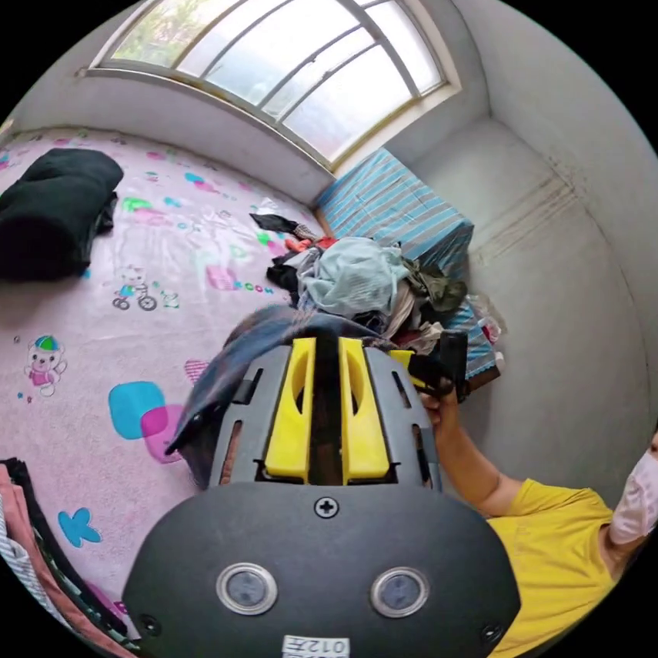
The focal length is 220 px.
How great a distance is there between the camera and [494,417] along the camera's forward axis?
1586mm

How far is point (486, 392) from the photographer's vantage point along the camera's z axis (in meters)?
1.642

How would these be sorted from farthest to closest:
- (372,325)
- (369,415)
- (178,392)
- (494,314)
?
1. (494,314)
2. (372,325)
3. (178,392)
4. (369,415)

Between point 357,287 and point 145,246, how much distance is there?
793 mm

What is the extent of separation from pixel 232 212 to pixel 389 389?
1.281 metres

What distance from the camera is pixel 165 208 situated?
675 millimetres

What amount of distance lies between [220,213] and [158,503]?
1176 millimetres

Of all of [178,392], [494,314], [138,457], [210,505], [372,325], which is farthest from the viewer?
[494,314]

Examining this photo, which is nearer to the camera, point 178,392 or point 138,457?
point 138,457

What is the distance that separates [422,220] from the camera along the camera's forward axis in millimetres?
1425

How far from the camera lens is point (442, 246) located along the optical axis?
1386 mm

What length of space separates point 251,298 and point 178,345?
0.354m

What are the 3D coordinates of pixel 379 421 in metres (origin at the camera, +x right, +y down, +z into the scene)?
(0.019, 0.034, 0.076)

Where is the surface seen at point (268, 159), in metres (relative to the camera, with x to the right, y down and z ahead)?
(-0.466, -1.384, 1.427)

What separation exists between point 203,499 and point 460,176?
8.485ft

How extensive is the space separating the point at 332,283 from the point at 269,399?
0.843 meters

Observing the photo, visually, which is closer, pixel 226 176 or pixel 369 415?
pixel 369 415

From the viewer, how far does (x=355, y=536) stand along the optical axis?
0.122 feet

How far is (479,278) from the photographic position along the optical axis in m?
1.653

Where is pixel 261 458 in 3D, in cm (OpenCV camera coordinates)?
(-2.2, 4.1, 6.0)

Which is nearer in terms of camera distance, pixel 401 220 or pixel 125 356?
pixel 125 356

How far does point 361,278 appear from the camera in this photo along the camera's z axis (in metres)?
0.863

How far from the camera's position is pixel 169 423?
0.367 metres
